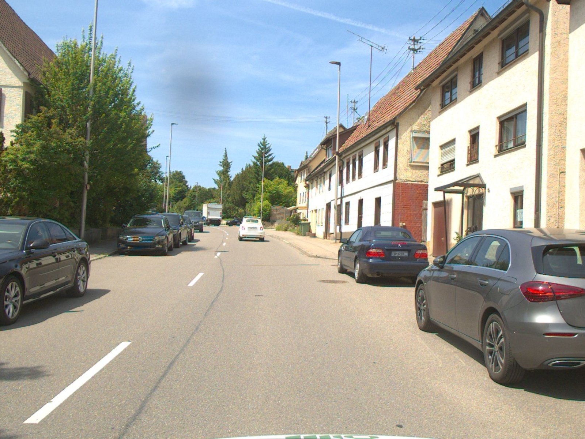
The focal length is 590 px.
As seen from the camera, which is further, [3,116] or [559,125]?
[3,116]

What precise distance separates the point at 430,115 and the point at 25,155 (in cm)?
1573

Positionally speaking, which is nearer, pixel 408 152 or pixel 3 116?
pixel 3 116

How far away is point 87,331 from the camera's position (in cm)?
781

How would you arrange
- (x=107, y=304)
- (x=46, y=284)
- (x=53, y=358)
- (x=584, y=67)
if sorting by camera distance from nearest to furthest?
(x=53, y=358) < (x=46, y=284) < (x=107, y=304) < (x=584, y=67)

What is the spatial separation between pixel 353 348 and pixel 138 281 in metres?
8.07

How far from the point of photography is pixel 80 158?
71.7 feet

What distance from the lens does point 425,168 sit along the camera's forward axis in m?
24.7

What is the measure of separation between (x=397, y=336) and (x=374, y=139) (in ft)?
69.3

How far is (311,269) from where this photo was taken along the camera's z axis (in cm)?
1802

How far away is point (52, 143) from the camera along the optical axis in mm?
21114

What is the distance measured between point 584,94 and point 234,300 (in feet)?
27.9

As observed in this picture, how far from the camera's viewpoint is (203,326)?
837cm

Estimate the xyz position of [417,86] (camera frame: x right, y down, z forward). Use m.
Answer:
(5.07, -5.14, 23.85)

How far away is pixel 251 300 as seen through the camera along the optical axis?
11097 millimetres

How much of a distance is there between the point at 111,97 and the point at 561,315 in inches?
832

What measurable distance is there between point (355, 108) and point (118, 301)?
1596 inches

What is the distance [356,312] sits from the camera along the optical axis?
380 inches

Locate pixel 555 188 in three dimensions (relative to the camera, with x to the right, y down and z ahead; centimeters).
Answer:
(637, -70, 1419)

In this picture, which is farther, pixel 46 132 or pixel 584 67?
pixel 46 132

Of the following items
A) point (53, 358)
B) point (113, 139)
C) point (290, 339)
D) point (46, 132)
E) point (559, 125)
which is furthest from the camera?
point (113, 139)

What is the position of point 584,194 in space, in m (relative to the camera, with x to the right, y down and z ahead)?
(6.27, -0.51, 12.59)

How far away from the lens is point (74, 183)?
21.8 meters
